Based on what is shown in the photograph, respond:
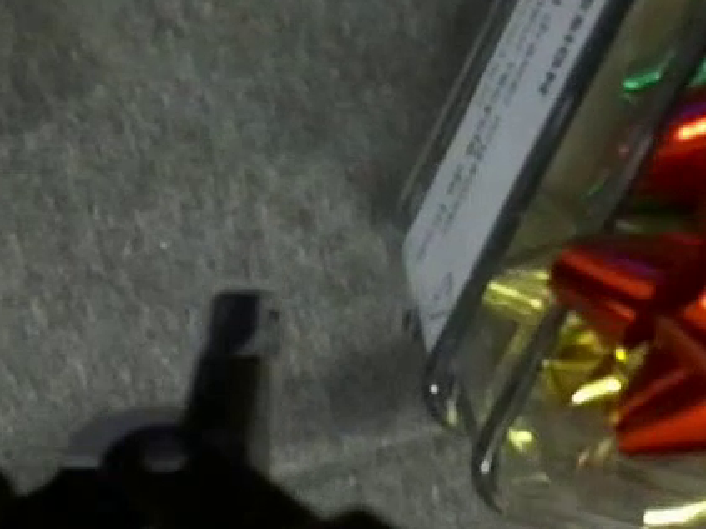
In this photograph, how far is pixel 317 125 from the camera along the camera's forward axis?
25.6 centimetres

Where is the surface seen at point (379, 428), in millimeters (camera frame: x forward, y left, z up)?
(287, -6, -38)

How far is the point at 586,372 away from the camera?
173mm

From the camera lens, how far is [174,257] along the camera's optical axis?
0.261 metres

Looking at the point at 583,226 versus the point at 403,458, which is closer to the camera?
the point at 583,226

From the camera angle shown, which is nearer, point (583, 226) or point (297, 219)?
point (583, 226)

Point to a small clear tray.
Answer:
[514,107]

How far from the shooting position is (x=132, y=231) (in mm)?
257

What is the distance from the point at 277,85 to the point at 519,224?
0.087m

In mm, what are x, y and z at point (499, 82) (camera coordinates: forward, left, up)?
(215, -26, 32)

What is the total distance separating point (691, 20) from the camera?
16.2 centimetres

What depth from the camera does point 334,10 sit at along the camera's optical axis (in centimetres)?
24.8

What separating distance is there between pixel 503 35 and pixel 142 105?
0.243 ft

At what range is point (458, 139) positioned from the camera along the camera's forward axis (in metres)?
0.228

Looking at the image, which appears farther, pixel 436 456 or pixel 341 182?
pixel 436 456

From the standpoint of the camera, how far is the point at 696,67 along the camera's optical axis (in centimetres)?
16.1

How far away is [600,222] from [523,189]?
1.7 cm
